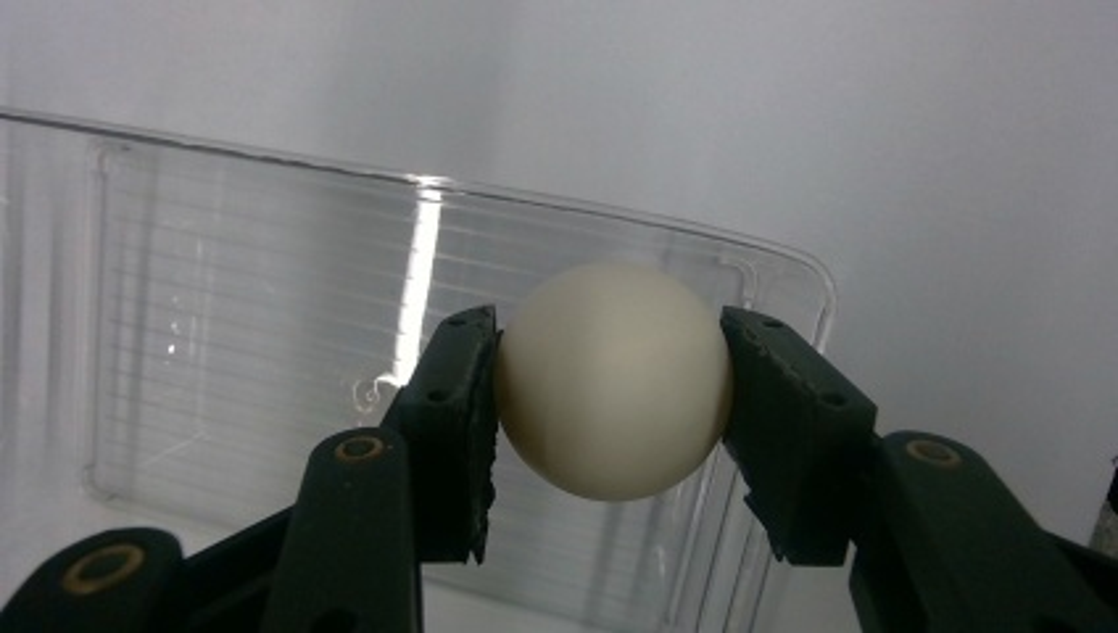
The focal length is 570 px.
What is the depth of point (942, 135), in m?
0.183
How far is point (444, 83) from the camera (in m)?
0.203
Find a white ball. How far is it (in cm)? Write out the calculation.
Pixel: (613, 383)
Edges: (499, 382), (729, 382)
Apparent size = 729 - 499 = 230 px
True size ≈ 3.4 cm
Depth = focal length * true size / apparent size = 570 * 3.4 / 230 = 8.4 cm
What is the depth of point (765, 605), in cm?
22.1
